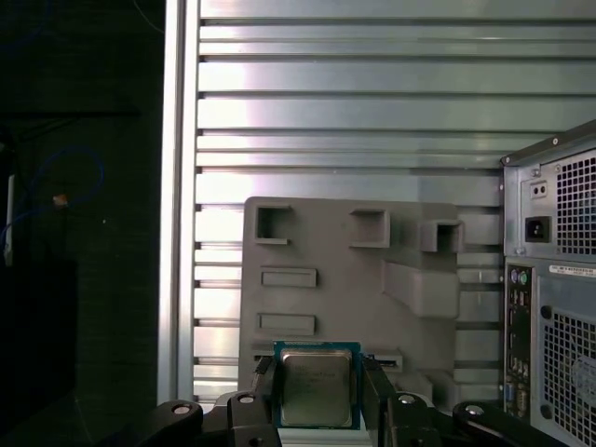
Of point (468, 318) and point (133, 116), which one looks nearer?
point (468, 318)

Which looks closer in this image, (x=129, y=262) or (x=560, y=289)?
(x=560, y=289)

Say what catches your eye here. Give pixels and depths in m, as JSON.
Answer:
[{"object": "cpu", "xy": [317, 386], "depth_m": 0.151}]

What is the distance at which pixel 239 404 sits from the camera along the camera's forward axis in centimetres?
10.4

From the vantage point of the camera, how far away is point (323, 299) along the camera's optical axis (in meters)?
0.373

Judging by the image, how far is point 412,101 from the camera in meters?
0.387

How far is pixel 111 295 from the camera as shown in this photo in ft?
4.075

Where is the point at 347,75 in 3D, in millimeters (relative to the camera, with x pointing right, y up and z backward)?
(52, 161, -389)

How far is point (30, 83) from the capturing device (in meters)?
1.276

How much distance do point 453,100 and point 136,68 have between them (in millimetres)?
1218

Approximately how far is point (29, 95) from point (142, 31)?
457mm

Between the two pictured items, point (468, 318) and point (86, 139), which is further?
point (86, 139)

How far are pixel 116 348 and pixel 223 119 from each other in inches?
44.31

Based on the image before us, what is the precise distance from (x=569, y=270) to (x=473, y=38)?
26.0 cm

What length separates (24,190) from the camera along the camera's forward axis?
4.096 ft

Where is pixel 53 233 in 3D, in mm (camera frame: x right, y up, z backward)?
(-841, -19, -1253)

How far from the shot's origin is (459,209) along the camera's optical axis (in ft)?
1.257

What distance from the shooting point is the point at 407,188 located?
383mm
